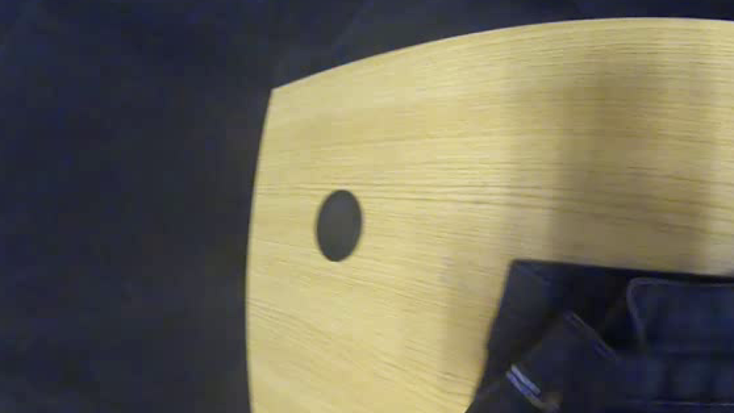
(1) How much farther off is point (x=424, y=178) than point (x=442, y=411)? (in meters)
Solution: 0.046 m
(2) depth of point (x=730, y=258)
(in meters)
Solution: 0.135 m
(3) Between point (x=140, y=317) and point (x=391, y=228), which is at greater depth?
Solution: Point (x=140, y=317)
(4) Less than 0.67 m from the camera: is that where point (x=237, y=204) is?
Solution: Yep
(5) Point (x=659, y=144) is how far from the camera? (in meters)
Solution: 0.170 m
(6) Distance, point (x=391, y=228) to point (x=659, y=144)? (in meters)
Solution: 0.176 m
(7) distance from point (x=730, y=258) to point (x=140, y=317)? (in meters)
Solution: 0.420 m
